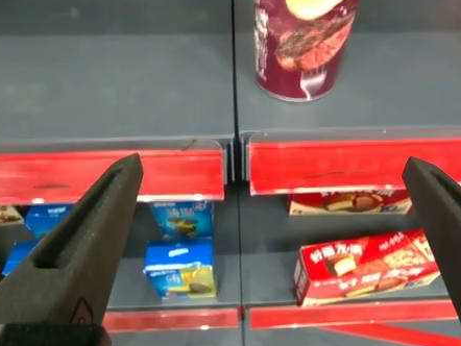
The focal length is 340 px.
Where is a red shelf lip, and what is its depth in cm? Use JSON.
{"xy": [297, 166], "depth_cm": 24.9}
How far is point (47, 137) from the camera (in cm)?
24.3
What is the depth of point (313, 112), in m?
0.256
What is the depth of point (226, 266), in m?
0.583
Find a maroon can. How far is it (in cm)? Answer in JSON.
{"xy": [305, 17], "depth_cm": 21.4}
